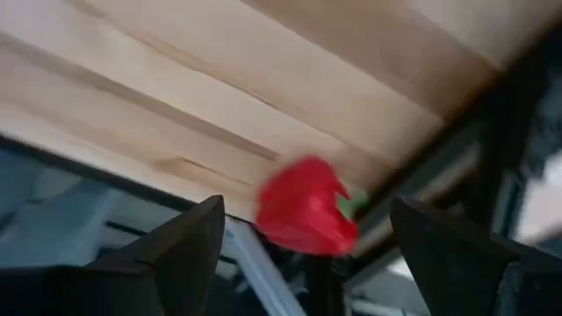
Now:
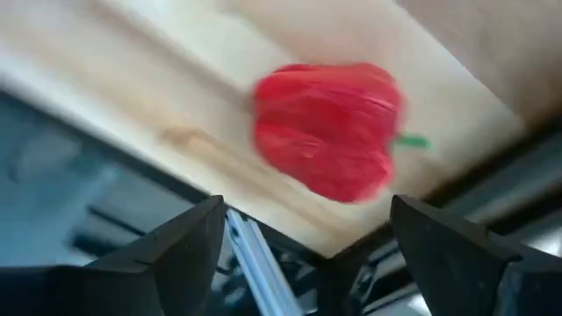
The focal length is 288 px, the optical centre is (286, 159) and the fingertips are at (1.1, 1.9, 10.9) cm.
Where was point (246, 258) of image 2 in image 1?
[243, 256]
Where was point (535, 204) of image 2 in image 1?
[461, 183]
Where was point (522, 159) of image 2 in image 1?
[440, 150]
